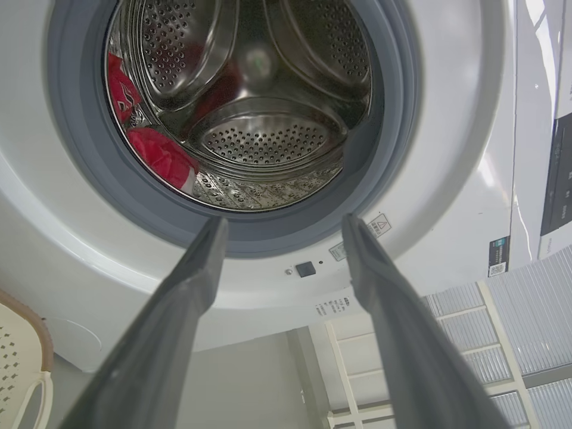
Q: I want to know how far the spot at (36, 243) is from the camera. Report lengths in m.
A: 0.339 meters
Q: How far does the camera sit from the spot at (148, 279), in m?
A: 0.391 meters
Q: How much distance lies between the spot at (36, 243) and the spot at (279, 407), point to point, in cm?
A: 125.5 centimeters
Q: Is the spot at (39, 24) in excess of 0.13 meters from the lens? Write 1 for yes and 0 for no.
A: 1
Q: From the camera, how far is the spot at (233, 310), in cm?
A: 40.5 centimeters
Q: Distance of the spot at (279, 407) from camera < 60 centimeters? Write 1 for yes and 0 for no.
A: 0
